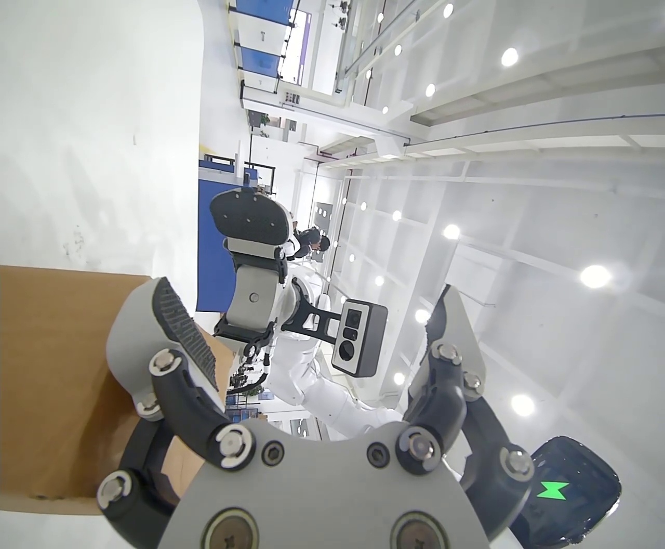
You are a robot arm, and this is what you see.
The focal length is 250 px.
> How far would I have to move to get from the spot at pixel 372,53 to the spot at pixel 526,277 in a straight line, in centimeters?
Around 693.3 cm
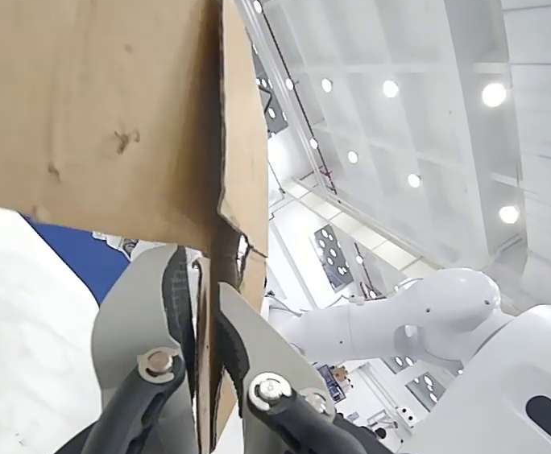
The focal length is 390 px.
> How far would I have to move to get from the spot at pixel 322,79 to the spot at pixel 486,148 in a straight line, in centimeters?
Around 371.9 cm
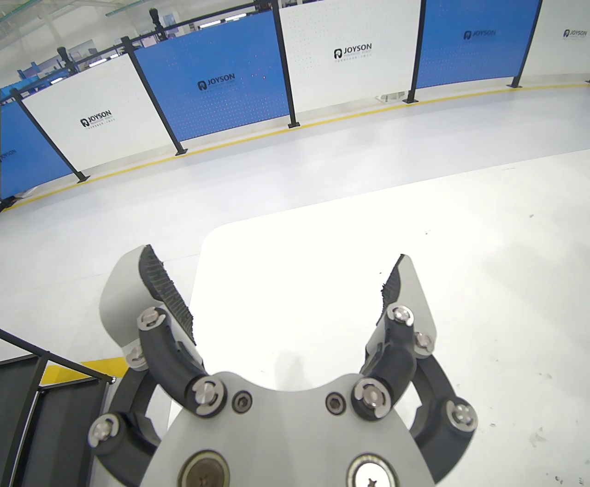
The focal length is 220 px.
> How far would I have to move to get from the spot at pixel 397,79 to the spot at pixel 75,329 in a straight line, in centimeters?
Around 375.3 cm
